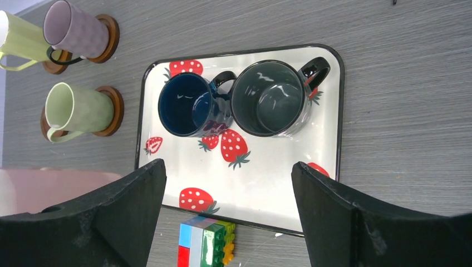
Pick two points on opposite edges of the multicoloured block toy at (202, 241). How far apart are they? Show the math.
Real span ≈ 8.1 cm
Opposite edges: (179, 240), (233, 244)
Span in the image = √((233 − 179)² + (244 − 240)²) = 54 px
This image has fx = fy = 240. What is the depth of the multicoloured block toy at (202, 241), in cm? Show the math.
Distance from the camera = focal length × real span / span in the image = 240 × 8.1 / 54 = 36.0 cm
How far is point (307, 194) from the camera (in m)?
0.12
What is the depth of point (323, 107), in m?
0.34
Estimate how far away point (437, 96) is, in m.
0.28
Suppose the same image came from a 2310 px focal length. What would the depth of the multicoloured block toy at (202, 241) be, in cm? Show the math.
Distance from the camera = focal length × real span / span in the image = 2310 × 8.1 / 54 = 346.5 cm
